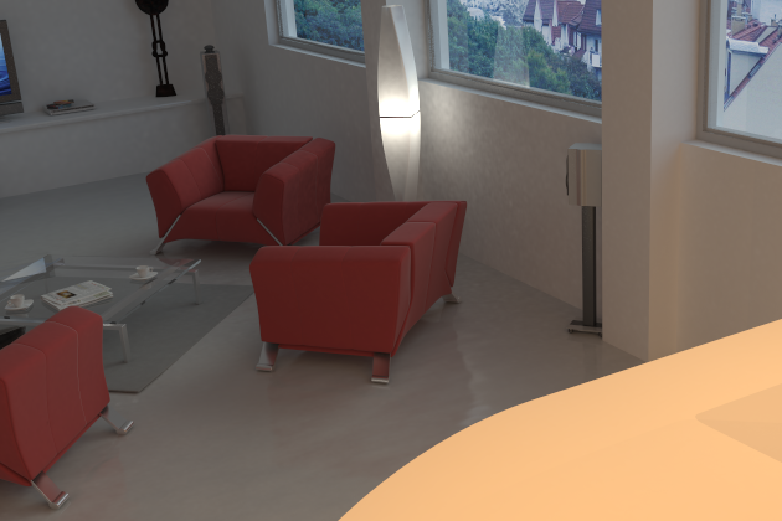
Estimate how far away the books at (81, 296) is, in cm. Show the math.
Edges: (48, 304), (108, 286)
Actual size ≈ 38.5 cm
Apparent size = √((108 − 48)² + (304 − 286)²) = 63 px
Focal length ≈ 1100 px
Depth = focal length × actual size / apparent size = 1100 × 38.5 / 63 = 672.2 cm
